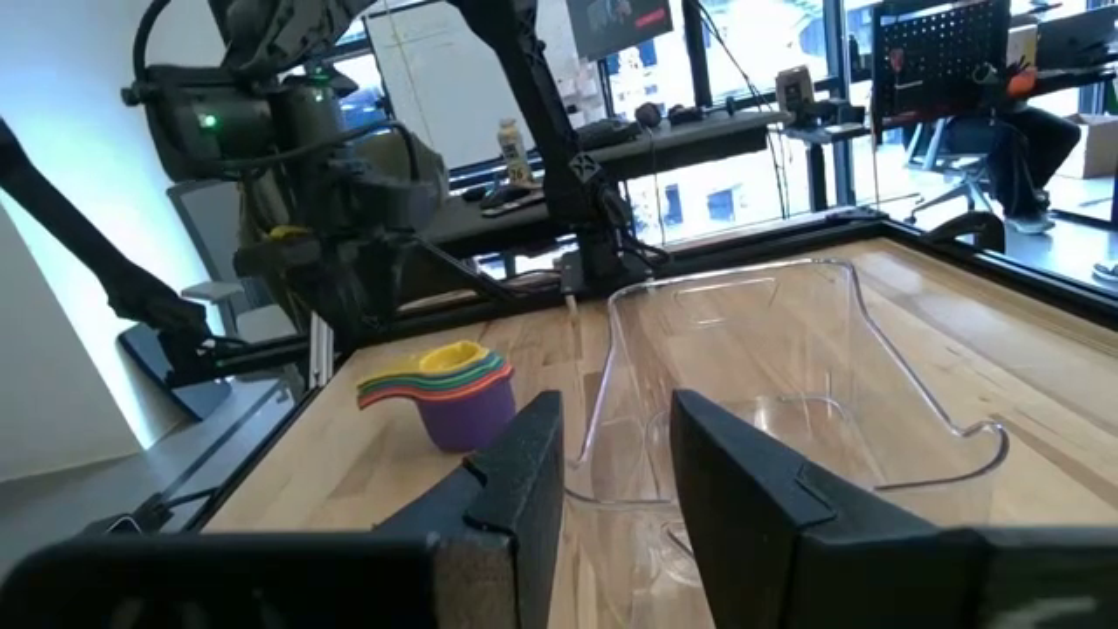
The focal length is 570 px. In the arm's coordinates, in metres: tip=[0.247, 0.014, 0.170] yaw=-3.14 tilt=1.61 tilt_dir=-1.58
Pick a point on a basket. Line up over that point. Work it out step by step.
Basket: at (786, 385)
Spot straight below the gripper: below the image
Offset right in the image: about 0.132 m
Offset up in the image: about 0.321 m
Image right, in the arm's axes = (cos(yaw), sin(yaw)) = (cos(-3.14), sin(-3.14)) = (-1.000, -0.002)
Image up, in the arm's axes = (-sin(yaw), cos(yaw)) = (0.002, -1.000)
Move = offset right * image right + offset up * image up = 0.132 * (-1.000, -0.002) + 0.321 * (0.002, -1.000) = (-0.131, -0.321) m
New position = tip + move = (0.247, 0.014) + (-0.131, -0.321) = (0.116, -0.307) m
Distance to move = sqrt((-0.131)^2 + (-0.321)^2) = 0.347 m
Lined up before the move (within 0.02 m)? 0.347 >= 0.02, so no
